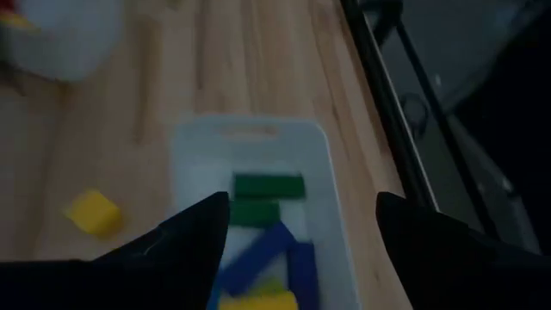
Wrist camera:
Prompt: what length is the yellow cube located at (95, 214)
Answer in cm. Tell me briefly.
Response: It's 4.5 centimetres long.

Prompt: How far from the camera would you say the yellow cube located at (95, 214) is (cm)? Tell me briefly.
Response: It's roughly 23.8 centimetres from the lens.

